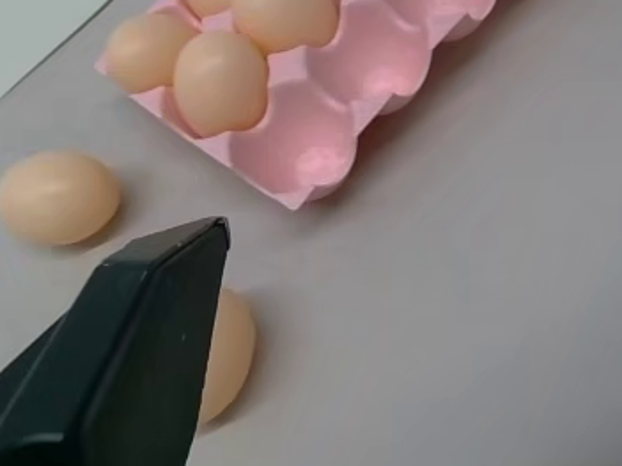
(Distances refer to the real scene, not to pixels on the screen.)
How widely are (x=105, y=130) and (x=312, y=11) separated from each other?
11.8 cm

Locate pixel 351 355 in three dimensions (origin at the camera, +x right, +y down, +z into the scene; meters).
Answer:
(0.014, 0.041, 0.235)

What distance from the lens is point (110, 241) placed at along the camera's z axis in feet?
0.98

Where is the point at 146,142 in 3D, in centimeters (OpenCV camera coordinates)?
(-7.3, -4.1, 32.3)

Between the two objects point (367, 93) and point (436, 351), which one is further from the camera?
point (367, 93)

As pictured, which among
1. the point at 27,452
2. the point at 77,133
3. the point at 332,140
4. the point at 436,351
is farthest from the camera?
the point at 77,133

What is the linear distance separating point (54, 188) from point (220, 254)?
0.672 feet

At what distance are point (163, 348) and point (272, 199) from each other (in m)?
0.21

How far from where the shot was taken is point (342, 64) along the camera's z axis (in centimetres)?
28.1

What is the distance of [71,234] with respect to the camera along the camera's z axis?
292 mm

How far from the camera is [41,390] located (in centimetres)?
6.4

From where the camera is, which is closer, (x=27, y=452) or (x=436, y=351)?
(x=27, y=452)

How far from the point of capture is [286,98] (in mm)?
272

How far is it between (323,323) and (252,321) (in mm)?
24

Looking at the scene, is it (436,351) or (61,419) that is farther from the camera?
(436,351)

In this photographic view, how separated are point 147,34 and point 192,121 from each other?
0.05 meters

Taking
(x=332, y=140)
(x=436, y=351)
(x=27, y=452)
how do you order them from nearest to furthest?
(x=27, y=452) < (x=436, y=351) < (x=332, y=140)

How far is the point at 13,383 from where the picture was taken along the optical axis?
0.07 m

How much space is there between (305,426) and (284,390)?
15 millimetres

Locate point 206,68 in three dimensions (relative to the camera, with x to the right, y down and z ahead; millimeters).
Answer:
(-39, -63, 271)

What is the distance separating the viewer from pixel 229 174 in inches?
11.76

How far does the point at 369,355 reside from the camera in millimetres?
233

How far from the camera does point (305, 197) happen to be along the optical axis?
25.4 cm
